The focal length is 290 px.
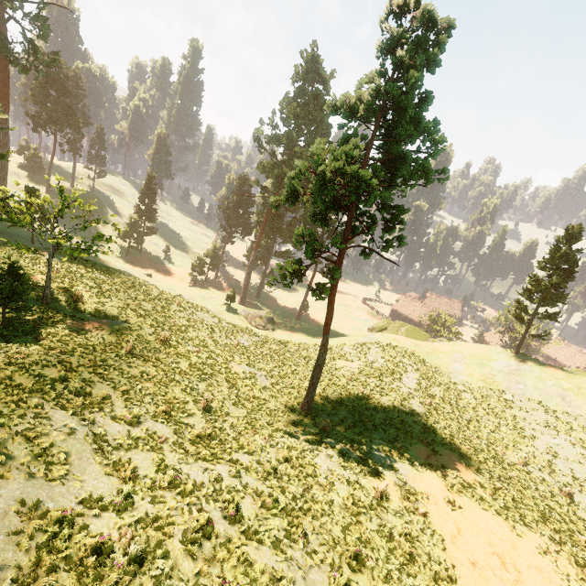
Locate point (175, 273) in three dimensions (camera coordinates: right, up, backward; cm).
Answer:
(-2421, 405, -6028)

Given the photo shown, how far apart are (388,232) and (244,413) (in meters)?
14.3

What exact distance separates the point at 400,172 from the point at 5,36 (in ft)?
138

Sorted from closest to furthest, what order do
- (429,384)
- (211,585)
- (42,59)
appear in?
(211,585)
(429,384)
(42,59)

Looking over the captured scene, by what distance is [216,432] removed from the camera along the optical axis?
13273 millimetres

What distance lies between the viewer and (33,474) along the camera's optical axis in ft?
23.1

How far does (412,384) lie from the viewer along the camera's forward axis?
97.2 feet

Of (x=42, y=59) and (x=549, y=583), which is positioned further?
(x=42, y=59)

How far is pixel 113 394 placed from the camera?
40.5 ft

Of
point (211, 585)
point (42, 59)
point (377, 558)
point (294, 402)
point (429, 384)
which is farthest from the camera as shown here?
point (42, 59)

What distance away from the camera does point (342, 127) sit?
17.9m

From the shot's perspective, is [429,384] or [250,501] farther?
[429,384]

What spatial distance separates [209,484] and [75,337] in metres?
11.2

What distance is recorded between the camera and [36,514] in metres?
6.11

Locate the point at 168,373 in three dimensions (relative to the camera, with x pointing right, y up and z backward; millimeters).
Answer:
(-6610, -4268, -15609)

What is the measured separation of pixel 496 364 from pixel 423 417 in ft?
66.2

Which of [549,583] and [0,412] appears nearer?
[0,412]

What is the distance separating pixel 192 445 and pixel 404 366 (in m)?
26.9

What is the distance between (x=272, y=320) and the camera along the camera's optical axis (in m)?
44.9

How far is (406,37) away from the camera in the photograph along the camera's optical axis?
48.1 feet

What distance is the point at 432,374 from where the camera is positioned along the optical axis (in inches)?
1321

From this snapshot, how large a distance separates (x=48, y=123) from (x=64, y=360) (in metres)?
60.3

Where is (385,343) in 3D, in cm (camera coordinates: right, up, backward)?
(1185, -654, -3772)
